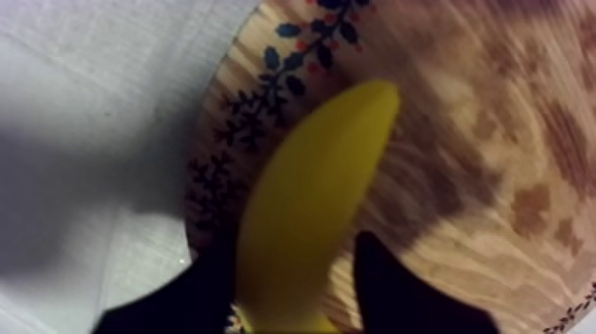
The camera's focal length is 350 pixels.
From the camera, how far is the point at (575, 259)? Give it in cm. Format: JSON

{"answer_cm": 16.6}

what is distance of the point at (400, 55) to the camera
Give it in cm. Format: JSON

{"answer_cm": 11.1}

depth from camera for the point at (437, 68)
Give it in cm. Format: JSON

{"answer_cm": 11.5}

I'm wondering how far the point at (93, 280) is from the point at (168, 260). Give it in cm. Format: JSON

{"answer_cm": 5.5}

In this picture, how far from the camera is the point at (168, 260)? Give it in cm. Format: JSON

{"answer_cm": 14.9}

What distance is the point at (90, 94) from the camera at? Give it in cm. Format: JSON

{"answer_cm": 11.3}

depth from camera for the point at (93, 280)
Give it in cm. Format: JSON

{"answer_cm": 15.6}

Tell me the distance from the viewpoint to the point at (572, 194). Give it in cm. Format: JSON

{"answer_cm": 14.5}

